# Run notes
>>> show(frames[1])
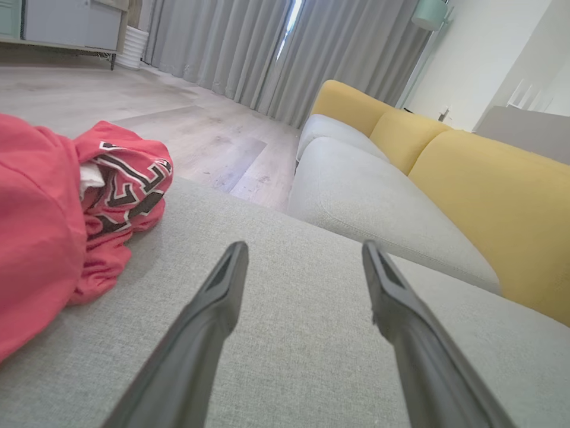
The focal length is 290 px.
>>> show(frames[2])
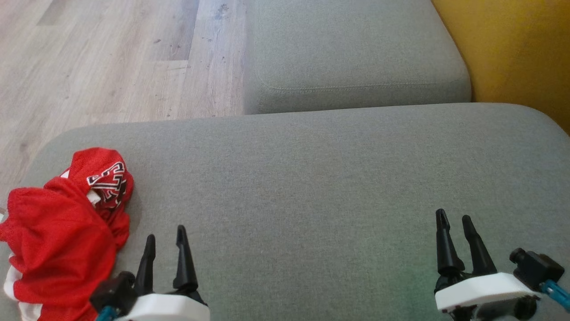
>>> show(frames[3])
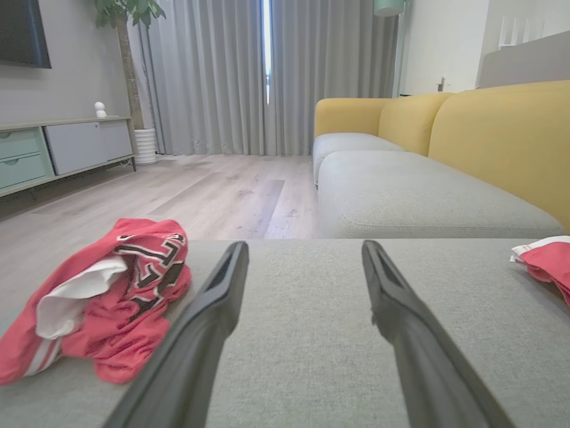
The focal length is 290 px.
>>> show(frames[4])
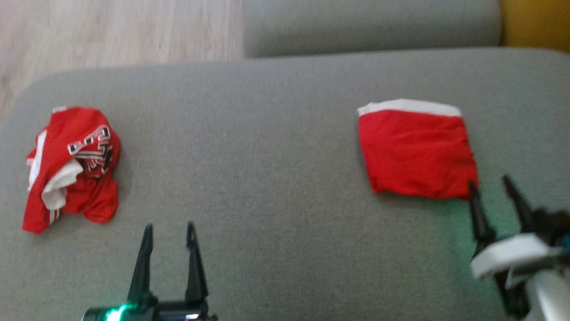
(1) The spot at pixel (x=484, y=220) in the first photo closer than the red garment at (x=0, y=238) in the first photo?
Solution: No
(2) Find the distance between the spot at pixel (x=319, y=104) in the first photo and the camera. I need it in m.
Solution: About 2.79 metres
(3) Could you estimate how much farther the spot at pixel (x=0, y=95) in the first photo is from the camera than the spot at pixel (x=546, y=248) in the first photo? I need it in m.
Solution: About 0.68 metres
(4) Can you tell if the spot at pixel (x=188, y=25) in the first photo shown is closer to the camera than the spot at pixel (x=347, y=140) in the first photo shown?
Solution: No
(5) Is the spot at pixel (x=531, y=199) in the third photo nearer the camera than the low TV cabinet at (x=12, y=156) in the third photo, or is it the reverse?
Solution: The spot at pixel (x=531, y=199) in the third photo
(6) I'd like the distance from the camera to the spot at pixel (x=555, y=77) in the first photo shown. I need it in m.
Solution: About 1.50 metres
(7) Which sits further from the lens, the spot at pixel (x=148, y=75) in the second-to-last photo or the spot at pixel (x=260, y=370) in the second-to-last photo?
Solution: The spot at pixel (x=148, y=75) in the second-to-last photo
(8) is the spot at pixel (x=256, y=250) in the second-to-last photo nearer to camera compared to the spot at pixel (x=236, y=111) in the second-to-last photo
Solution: Yes
